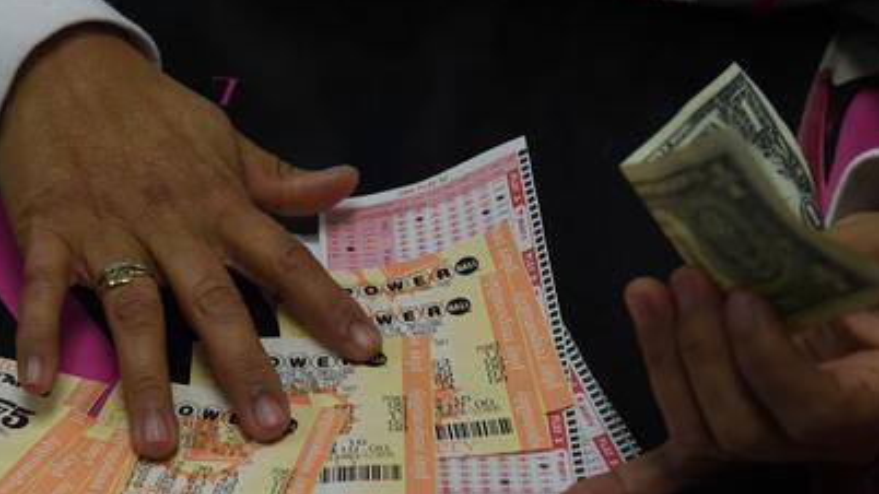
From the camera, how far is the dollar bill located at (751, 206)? It's about 20 in away.
